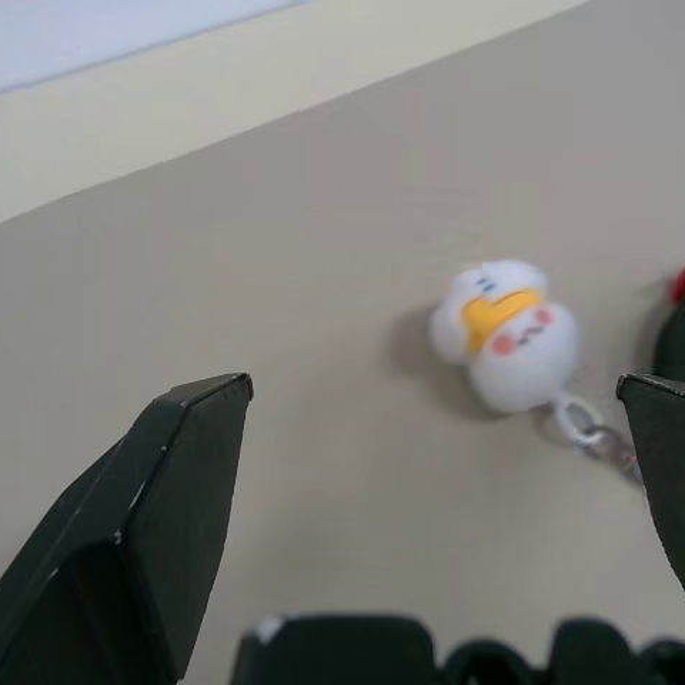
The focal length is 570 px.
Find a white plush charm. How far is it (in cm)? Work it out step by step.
Location: (497, 324)
Edge pixels: (456, 276), (563, 390)
Apparent size = sqrt((563 - 456)^2 + (390 - 276)^2) = 156 px
True size ≈ 6.5 cm
Depth = focal length * true size / apparent size = 570 * 6.5 / 156 = 23.8 cm
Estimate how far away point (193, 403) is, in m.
0.078
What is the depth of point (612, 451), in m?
0.222
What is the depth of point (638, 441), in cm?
9.8
